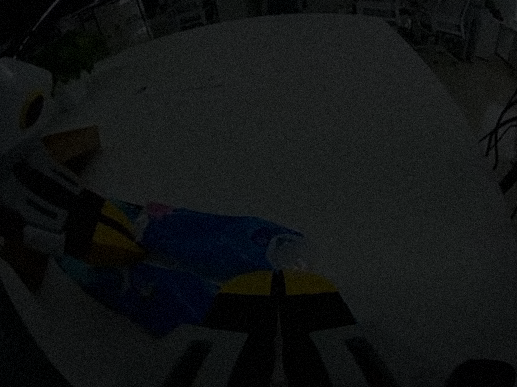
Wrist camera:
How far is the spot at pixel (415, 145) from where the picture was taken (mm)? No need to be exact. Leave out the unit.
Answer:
241
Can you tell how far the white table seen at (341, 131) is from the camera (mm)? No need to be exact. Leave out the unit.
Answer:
279
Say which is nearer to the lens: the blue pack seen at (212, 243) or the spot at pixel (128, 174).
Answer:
blue pack seen at (212, 243)
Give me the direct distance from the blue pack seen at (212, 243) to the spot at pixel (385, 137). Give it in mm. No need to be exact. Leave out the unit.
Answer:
248
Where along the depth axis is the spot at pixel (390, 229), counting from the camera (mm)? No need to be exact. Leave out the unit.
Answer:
193
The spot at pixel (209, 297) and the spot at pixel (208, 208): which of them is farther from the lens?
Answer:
spot at pixel (208, 208)
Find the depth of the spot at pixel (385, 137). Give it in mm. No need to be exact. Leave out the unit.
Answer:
258
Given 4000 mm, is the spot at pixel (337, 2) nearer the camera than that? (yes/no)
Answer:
yes
